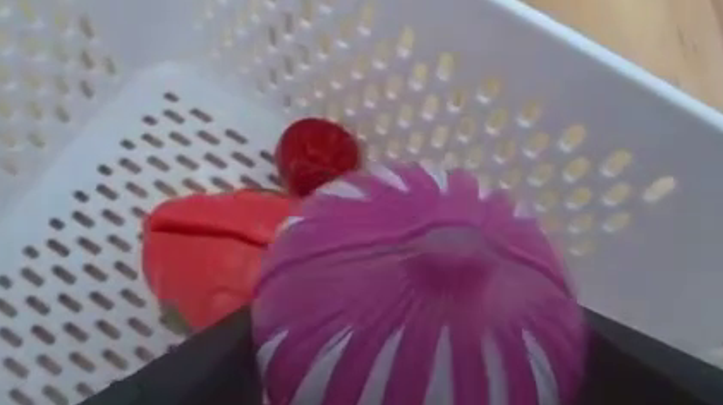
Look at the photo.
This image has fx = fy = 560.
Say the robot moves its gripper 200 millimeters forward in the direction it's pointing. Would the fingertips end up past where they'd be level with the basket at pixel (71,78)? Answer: Yes
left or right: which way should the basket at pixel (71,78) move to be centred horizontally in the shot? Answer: Right
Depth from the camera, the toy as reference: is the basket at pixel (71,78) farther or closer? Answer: Farther
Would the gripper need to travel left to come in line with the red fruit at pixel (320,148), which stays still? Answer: Yes
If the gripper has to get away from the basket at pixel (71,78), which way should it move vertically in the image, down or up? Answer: Down
